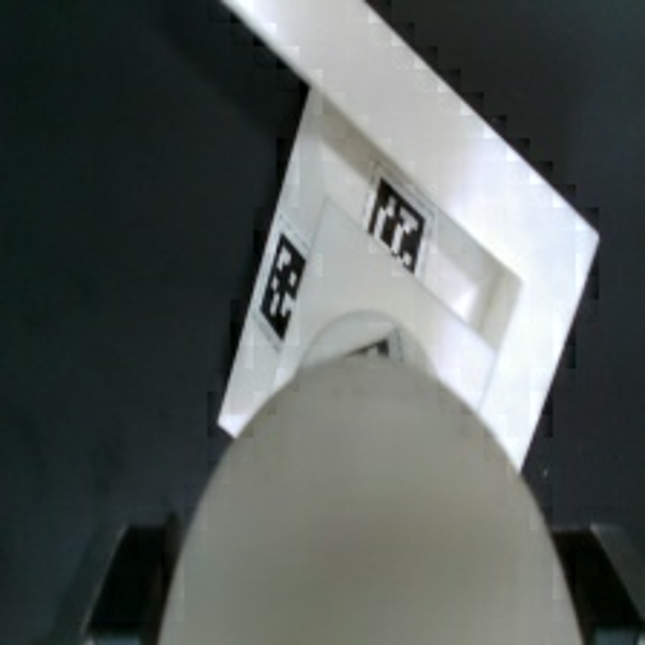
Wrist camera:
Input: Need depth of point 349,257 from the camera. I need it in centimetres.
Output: Point 349,257 sits about 12.9 cm away.
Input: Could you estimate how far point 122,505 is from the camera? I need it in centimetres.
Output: It's roughly 20.5 cm from the lens.
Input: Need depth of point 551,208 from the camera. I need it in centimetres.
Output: Around 15.8 cm.
